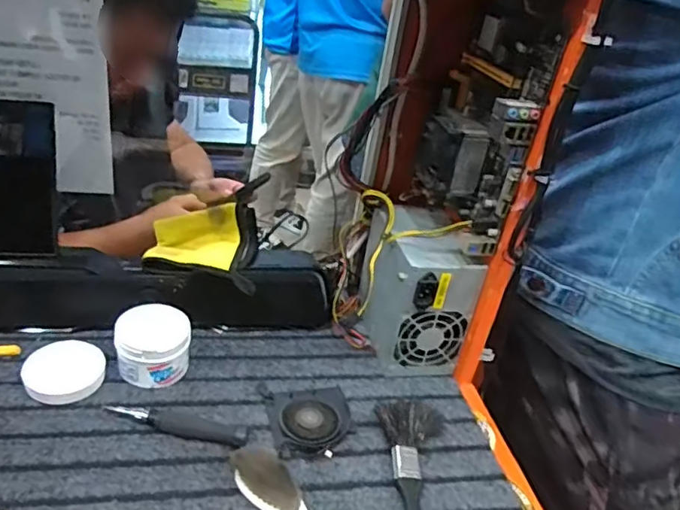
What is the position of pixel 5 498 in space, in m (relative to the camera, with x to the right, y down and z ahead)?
(-0.278, 0.202, 0.455)

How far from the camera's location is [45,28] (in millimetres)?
562

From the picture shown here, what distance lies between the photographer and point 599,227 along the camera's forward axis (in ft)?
2.079

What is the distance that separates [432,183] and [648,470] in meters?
0.411

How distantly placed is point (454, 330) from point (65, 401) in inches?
16.39

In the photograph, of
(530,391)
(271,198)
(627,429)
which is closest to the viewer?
(627,429)

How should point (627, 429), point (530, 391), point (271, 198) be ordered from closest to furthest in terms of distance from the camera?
point (627, 429)
point (530, 391)
point (271, 198)

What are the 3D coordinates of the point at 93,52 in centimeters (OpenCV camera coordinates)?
(-26.4, -21.7, 59.2)

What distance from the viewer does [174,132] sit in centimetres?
113.9

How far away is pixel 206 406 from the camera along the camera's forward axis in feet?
1.901

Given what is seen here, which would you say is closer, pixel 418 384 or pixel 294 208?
pixel 418 384

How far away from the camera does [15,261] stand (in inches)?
23.75

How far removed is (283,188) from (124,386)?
203.5cm

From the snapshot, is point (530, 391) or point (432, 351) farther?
point (530, 391)

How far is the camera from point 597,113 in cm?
61.3

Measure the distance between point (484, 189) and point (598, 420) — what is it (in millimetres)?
310

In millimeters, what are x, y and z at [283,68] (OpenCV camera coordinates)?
(-202, -665, 2021)

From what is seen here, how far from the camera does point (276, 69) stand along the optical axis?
2.038 m

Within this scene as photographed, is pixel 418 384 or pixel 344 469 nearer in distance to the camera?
pixel 344 469

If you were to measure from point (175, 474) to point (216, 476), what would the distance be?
37 mm

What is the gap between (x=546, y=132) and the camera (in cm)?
52.0

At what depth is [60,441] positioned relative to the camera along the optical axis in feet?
1.676

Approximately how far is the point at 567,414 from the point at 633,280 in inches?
7.17
